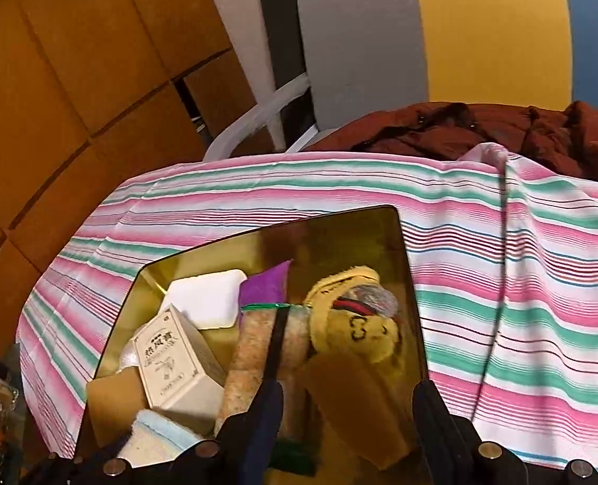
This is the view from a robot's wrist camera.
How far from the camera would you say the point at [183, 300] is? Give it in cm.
31cm.
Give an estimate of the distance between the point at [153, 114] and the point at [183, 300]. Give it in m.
0.97m.
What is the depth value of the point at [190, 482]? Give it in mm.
64mm.
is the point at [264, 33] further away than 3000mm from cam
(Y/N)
N.
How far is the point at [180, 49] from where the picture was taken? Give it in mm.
1041mm.
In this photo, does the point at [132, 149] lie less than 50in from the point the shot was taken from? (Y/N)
Y.
